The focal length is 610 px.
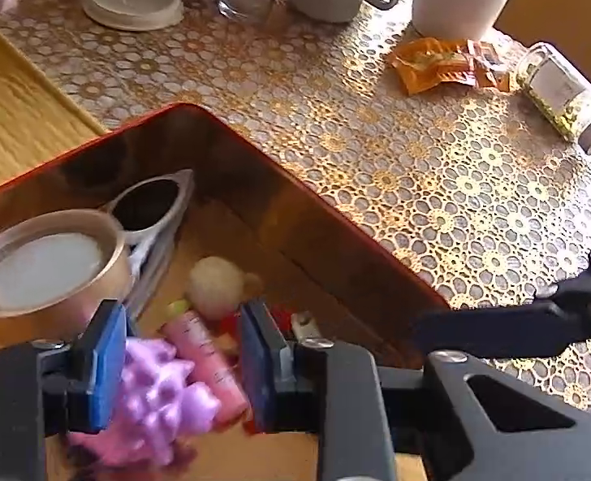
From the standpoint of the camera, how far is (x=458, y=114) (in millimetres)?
483

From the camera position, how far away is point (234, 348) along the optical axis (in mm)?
274

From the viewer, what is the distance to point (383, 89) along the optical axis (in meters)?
0.479

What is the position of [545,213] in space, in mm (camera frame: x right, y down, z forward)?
(191, -16, 433)

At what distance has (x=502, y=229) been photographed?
0.408 m

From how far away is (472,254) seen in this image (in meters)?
0.384

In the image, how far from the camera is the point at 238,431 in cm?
26.7

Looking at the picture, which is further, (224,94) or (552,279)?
(224,94)

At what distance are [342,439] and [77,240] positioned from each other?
0.211 meters

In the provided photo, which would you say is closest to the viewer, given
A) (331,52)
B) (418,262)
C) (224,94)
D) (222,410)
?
(222,410)

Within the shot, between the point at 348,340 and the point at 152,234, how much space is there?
11.3 cm

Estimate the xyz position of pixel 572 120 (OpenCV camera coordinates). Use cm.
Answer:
(24.7, -9.6, 48.7)

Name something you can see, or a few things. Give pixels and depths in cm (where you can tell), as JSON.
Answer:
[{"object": "purple spiky toy", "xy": [148, 400], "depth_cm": 21.1}, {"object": "orange snack packet", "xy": [449, 63], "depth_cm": 49.0}, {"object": "open red tin box", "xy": [311, 189]}, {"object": "small jar", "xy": [567, 96], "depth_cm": 48.2}]

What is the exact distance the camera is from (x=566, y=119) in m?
0.492

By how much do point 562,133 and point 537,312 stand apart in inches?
15.06

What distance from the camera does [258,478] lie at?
25.5cm

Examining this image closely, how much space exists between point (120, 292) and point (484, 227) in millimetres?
259

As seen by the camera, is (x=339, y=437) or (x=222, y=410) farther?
(x=222, y=410)
